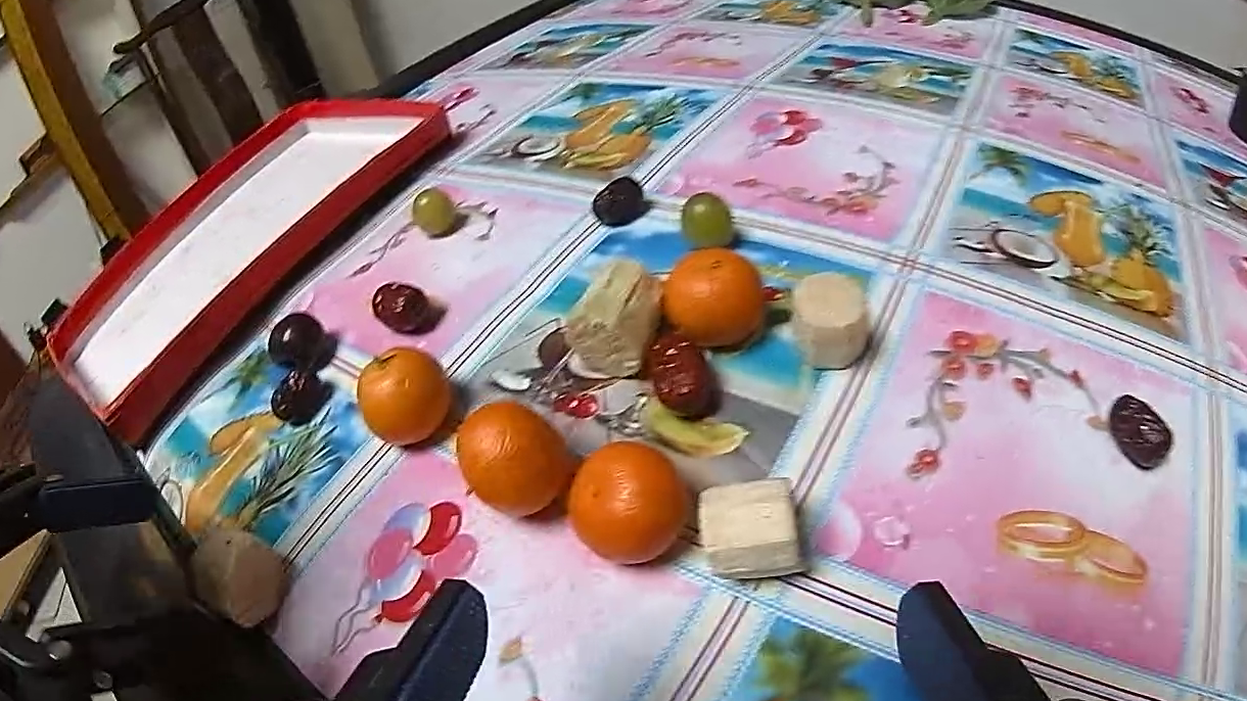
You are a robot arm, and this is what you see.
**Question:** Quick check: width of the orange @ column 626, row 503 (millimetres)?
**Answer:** Around 33 mm across.

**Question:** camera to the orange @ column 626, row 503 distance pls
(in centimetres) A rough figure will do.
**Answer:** Roughly 17 cm from the viewpoint.

